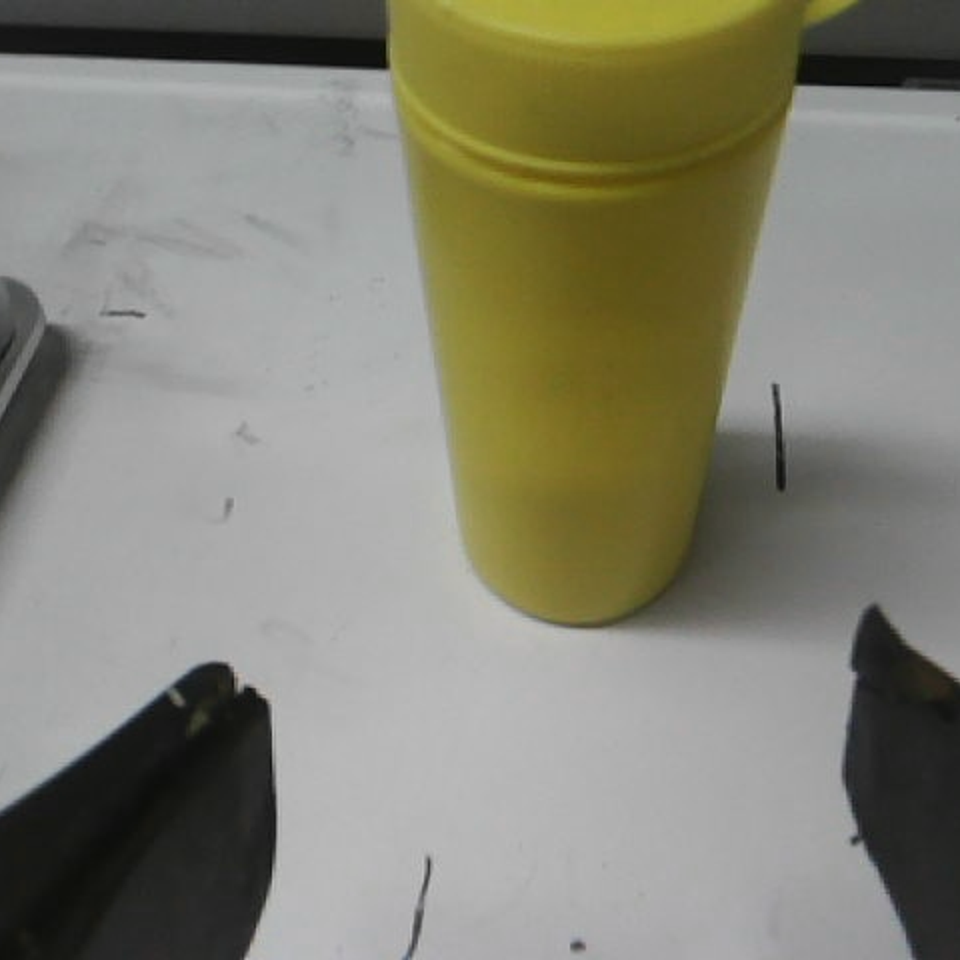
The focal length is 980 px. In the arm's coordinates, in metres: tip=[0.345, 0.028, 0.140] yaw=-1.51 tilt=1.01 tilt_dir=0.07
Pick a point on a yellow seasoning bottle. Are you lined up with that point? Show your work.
Yellow seasoning bottle: pixel (593, 139)
Going straight down, the gripper lands at: (575, 951)
Error right in the image ≈ 0.008 m
Error up in the image ≈ 0.070 m
Image right, in the arm's axes = (cos(yaw), sin(yaw)) = (cos(-1.51), sin(-1.51)) = (0.061, -0.998)
Image up, in the arm's axes = (-sin(yaw), cos(yaw)) = (0.998, 0.061)
Move = error right × image right + error up × image up = 0.008 × (0.061, -0.998) + 0.070 × (0.998, 0.061) = (0.070, -0.004) m
Target = tip + move = (0.345, 0.028) + (0.070, -0.004) = (0.415, 0.024) m
Distance to move = √(0.070² + (-0.004)²) = 0.070 m
Lined up (within 0.02 m)? 0.070 ≥ 0.02, so no
